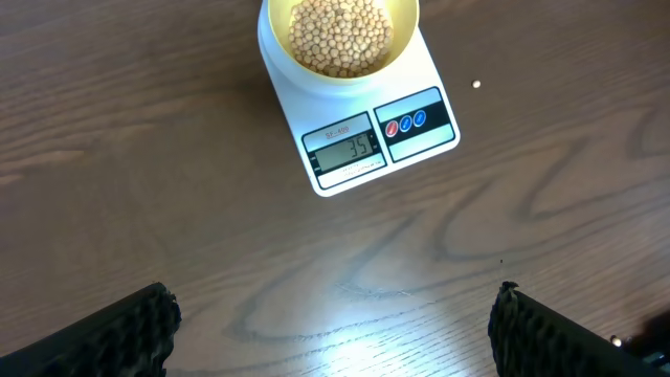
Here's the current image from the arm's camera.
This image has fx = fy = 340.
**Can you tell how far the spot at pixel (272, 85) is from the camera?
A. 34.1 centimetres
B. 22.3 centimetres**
A. 34.1 centimetres

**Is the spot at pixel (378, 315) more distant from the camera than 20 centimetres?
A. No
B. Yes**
B. Yes

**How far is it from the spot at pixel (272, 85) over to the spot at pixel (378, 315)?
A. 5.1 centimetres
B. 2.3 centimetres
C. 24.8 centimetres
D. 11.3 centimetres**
C. 24.8 centimetres

